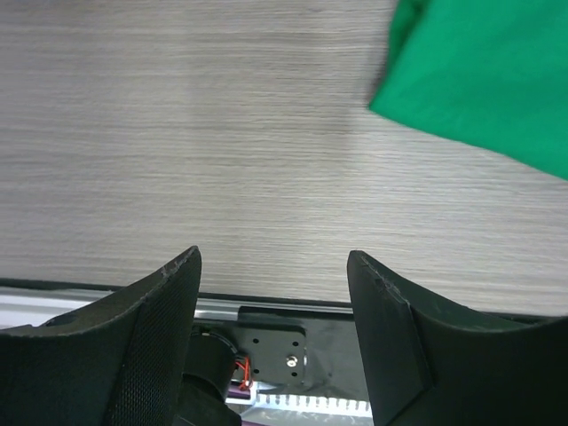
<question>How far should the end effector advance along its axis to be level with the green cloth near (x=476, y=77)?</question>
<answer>15.5 cm.</answer>
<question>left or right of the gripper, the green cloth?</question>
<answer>Right.</answer>
